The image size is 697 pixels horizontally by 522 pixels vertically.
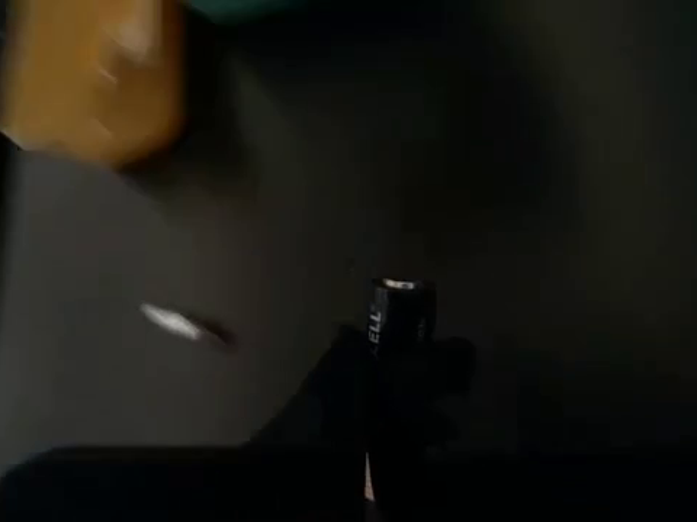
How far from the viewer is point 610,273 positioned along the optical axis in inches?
6.64

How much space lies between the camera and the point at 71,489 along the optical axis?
0.033 metres

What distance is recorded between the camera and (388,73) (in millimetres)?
230

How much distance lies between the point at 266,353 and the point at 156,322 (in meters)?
0.082

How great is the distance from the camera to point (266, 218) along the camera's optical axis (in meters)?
0.243

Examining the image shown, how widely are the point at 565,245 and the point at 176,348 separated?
19.6cm

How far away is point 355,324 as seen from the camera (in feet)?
0.678

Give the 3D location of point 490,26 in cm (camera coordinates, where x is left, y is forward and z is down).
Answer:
(-6.2, 21.2, -10.3)

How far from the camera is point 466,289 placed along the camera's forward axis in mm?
189

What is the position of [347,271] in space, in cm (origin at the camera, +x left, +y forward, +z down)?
(0.1, 21.5, 0.5)

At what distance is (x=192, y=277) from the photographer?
25.8cm

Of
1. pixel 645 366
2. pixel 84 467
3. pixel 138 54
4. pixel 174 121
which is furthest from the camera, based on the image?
pixel 174 121

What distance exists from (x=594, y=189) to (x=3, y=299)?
1.313 ft

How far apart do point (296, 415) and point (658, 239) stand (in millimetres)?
152

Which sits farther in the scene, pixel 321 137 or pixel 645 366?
pixel 321 137

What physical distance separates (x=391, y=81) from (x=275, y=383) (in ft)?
0.505

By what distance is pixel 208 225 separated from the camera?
26.1cm

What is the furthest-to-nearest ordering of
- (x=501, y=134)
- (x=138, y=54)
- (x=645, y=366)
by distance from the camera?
(x=138, y=54) → (x=501, y=134) → (x=645, y=366)

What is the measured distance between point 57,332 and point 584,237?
1.038 feet

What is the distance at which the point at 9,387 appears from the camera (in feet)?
1.035

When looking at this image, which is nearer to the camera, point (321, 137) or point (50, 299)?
point (321, 137)

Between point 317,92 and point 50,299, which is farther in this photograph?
point 50,299

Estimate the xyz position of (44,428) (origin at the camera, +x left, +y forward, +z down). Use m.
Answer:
(0.198, 0.288, 0.109)
